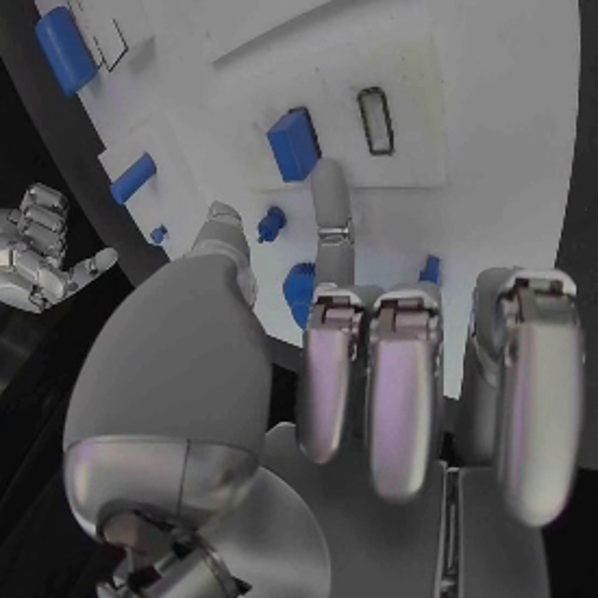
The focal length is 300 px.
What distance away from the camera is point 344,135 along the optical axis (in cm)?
11.7

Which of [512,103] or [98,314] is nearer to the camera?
[512,103]

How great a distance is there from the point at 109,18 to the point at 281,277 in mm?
194

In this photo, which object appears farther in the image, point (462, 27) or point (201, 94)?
point (201, 94)

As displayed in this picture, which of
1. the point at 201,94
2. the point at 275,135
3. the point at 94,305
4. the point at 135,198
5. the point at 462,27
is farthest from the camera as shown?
the point at 94,305

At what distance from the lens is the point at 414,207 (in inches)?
5.16

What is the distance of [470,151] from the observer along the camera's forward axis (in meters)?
0.099

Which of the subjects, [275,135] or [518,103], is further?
[275,135]

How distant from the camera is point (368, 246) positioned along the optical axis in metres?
0.163

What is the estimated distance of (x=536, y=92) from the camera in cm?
7.2

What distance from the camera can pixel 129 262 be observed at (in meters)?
0.534

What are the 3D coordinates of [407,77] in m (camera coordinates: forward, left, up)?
(0.087, -0.040, 0.063)

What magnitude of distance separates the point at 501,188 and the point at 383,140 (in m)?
0.053

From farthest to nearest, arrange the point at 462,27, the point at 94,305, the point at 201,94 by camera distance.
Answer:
the point at 94,305
the point at 201,94
the point at 462,27

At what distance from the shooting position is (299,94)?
0.371 ft

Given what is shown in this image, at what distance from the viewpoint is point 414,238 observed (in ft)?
0.468

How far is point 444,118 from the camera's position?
0.096 metres

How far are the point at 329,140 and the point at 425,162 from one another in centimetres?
4.3

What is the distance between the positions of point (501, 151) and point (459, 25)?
42 millimetres

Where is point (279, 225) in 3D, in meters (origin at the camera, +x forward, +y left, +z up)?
(0.184, 0.013, 0.038)

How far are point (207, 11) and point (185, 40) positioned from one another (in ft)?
0.108

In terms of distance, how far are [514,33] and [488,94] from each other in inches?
0.82

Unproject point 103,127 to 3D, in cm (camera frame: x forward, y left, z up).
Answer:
(23.8, 20.5, 13.9)
